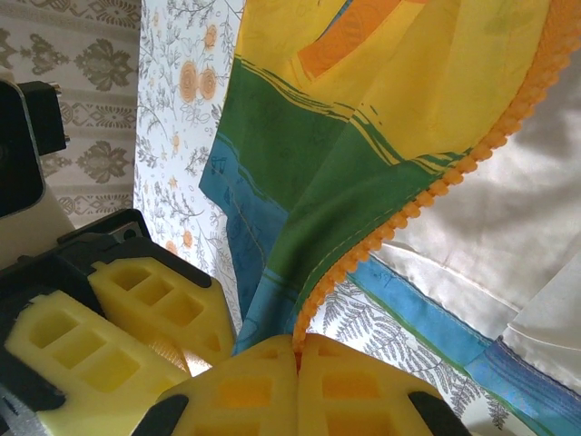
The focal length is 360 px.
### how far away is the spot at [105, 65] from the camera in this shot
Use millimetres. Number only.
492

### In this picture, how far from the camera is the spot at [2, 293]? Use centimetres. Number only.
10.9

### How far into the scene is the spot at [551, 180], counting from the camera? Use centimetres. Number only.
13.4

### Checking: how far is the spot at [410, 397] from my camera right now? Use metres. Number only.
0.061

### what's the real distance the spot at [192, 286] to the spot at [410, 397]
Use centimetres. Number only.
7.7

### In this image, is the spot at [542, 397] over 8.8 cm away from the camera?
yep

